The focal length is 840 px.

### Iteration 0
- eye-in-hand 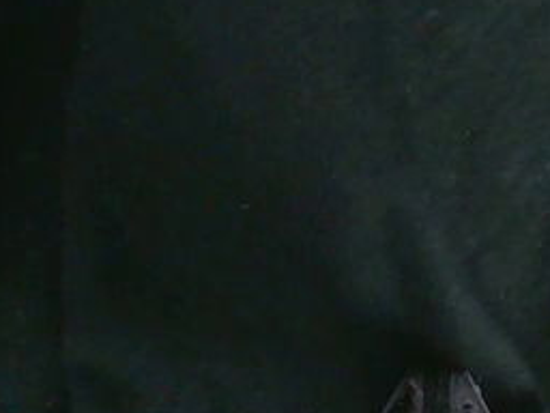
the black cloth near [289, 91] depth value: 12 centimetres.
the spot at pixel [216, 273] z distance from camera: 13 centimetres.
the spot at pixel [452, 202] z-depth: 13 centimetres.
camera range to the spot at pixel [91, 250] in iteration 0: 13 centimetres.

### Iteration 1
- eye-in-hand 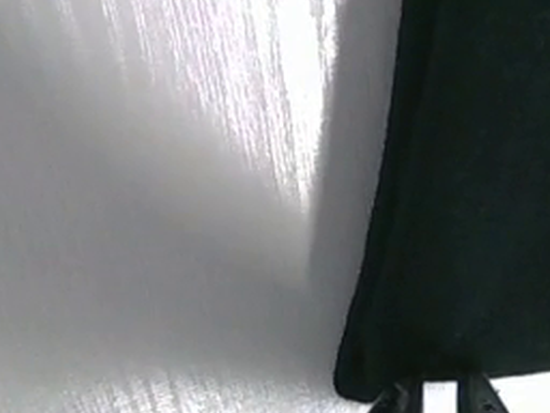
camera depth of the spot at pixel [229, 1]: 11 centimetres.
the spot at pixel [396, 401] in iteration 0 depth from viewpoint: 12 centimetres.
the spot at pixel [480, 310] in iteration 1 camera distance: 14 centimetres.
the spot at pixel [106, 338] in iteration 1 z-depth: 12 centimetres.
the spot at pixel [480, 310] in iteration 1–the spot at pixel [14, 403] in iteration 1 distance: 7 centimetres.
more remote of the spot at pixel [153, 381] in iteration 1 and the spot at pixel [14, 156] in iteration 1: The spot at pixel [153, 381] in iteration 1.
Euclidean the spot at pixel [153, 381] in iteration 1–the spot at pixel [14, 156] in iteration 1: 4 centimetres.
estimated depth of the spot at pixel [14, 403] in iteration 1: 12 centimetres.
